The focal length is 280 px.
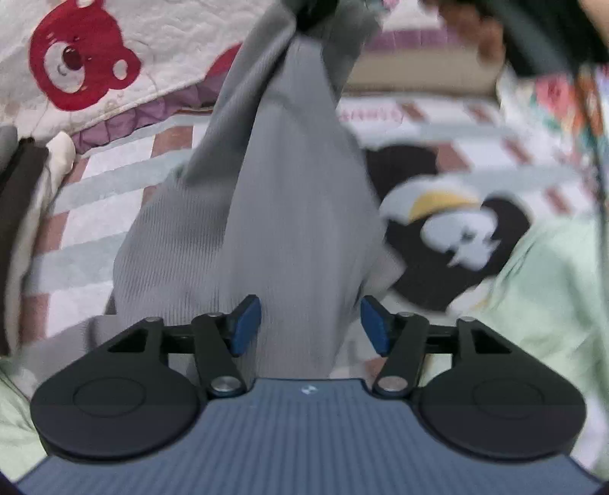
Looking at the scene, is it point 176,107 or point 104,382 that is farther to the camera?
point 176,107

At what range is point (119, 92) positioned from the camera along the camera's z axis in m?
0.372

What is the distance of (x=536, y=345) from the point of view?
215 millimetres

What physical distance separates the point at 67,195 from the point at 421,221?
51.8 centimetres

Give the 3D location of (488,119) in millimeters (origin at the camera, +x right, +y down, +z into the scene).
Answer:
(400, -256, 494)

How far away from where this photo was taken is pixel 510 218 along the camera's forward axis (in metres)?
0.326

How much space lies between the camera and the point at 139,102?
0.394 m

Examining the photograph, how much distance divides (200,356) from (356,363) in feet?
0.583

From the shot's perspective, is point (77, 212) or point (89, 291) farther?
point (77, 212)

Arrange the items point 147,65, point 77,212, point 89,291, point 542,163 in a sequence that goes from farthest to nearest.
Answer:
point 542,163, point 147,65, point 77,212, point 89,291

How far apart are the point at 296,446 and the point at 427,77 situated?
662 mm

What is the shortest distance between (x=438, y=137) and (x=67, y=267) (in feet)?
1.910

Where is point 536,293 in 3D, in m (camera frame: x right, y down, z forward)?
(0.267, 0.067, 0.246)

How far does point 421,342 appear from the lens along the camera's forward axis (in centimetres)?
7.9

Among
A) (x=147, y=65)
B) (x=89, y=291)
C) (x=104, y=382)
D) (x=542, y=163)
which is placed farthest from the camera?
(x=542, y=163)

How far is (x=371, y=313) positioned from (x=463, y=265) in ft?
0.721

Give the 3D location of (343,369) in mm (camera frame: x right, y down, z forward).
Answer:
(30, 110, 215)

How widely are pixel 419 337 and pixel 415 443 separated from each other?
4.5 centimetres

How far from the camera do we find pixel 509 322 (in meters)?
0.226

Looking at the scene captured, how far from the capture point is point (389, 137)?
412mm

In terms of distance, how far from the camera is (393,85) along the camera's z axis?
20.43 inches

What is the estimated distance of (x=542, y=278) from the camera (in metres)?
0.257
